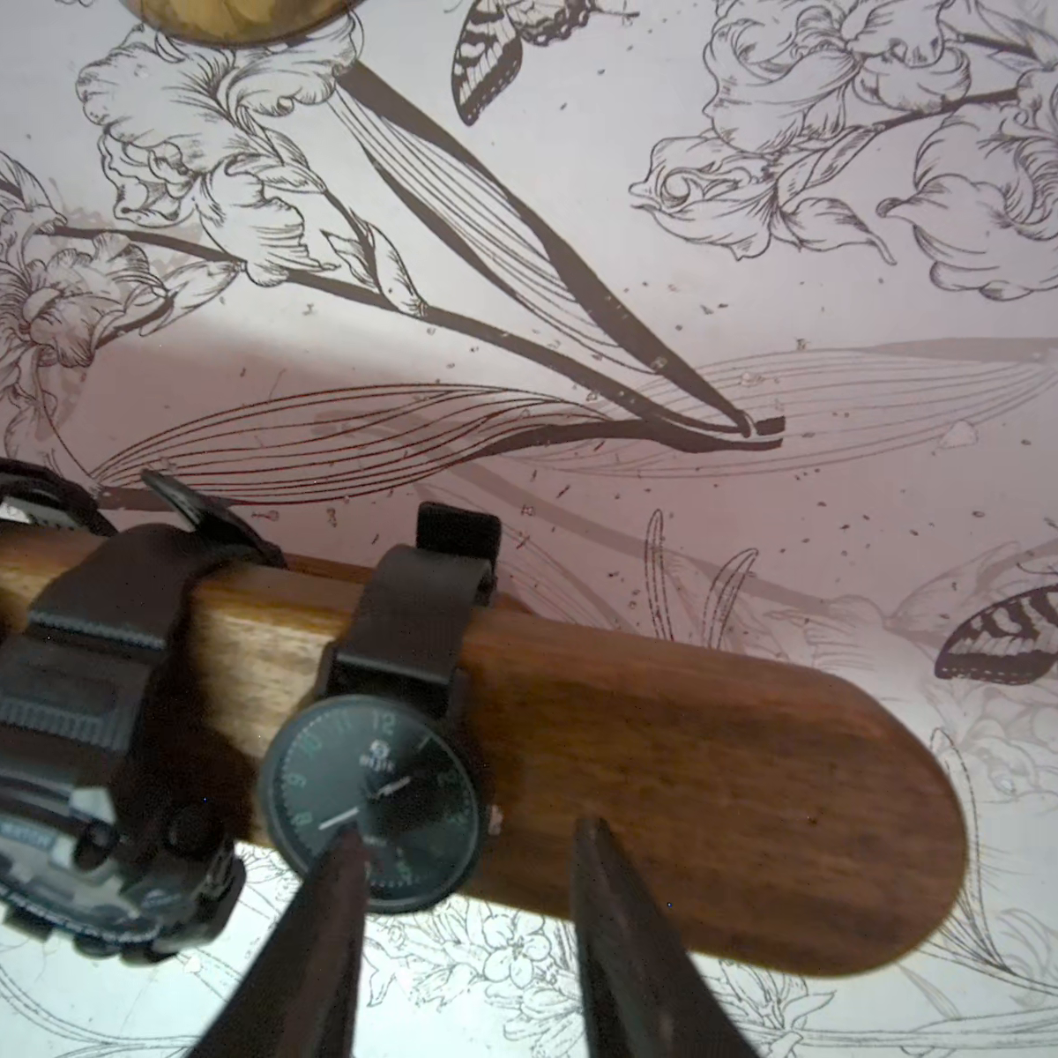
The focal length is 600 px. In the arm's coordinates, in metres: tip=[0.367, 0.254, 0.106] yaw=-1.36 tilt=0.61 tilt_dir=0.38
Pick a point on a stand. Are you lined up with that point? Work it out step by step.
Stand: at (690, 780)
Spot straight below the gripper: (472, 857)
Offset right in the image ~ 0.037 m
Offset up in the image ~ 0.010 m
Image right, in the arm's axes = (cos(yaw), sin(yaw)) = (cos(-1.36), sin(-1.36)) = (0.209, -0.978)
Image up, in the arm's axes = (-sin(yaw), cos(yaw)) = (0.978, 0.209)
Move = offset right * image right + offset up * image up = 0.037 * (0.209, -0.978) + 0.010 * (0.978, 0.209) = (0.018, -0.034) m
Target = tip + move = (0.367, 0.254) + (0.018, -0.034) = (0.385, 0.220) m
Length of the move = sqrt(0.018**2 + (-0.034)**2) = 0.038 m
Lined up (within 0.02 m)? 0.038 >= 0.02, so no
